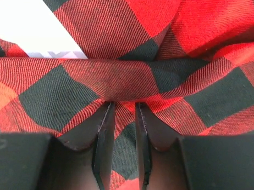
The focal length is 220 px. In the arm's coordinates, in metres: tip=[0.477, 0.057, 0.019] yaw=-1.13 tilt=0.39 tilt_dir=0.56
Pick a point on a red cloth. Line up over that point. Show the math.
Red cloth: pixel (132, 0)
Going straight down, the gripper lands at: (123, 102)
Offset right in the picture ≈ 0.005 m
Offset up in the picture ≈ 0.069 m
Picture right, in the arm's axes = (cos(yaw), sin(yaw)) = (cos(-1.13), sin(-1.13)) = (0.427, -0.904)
Picture up, in the arm's axes = (-sin(yaw), cos(yaw)) = (0.904, 0.427)
Move = offset right · picture right + offset up · picture up = 0.005 · (0.427, -0.904) + 0.069 · (0.904, 0.427) = (0.065, 0.025) m
Target = tip + move = (0.477, 0.057) + (0.065, 0.025) = (0.542, 0.082) m
Distance to move = √(0.065² + 0.025²) = 0.070 m
Already lined up (within 0.02 m)? 0.070 ≥ 0.02, so no
